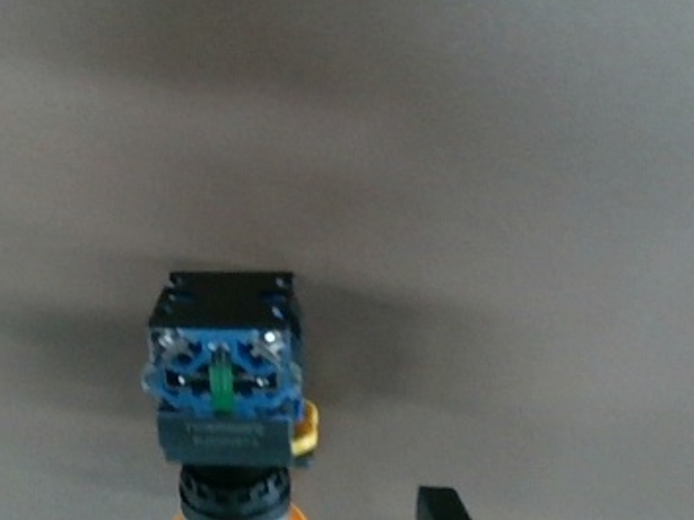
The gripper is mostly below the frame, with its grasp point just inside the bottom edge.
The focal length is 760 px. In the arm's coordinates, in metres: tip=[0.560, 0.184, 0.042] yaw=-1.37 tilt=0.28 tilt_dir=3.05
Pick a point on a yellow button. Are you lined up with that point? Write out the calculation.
Yellow button: at (230, 430)
Where the gripper would land: (210, 446)
Error right in the picture: about 0.005 m
Error up in the picture: about 0.004 m
Picture right, in the arm's axes = (cos(yaw), sin(yaw)) = (cos(-1.37), sin(-1.37)) = (0.199, -0.980)
Picture up, in the arm's axes = (-sin(yaw), cos(yaw)) = (0.980, 0.199)
Move = error right * picture right + error up * picture up = 0.005 * (0.199, -0.980) + 0.004 * (0.980, 0.199) = (0.005, -0.004) m
Goal = tip + move = (0.560, 0.184) + (0.005, -0.004) = (0.565, 0.180) m
Distance to move = sqrt(0.005^2 + (-0.004)^2) = 0.006 m
Lined up (within 0.02 m)? 0.006 < 0.02, so yes
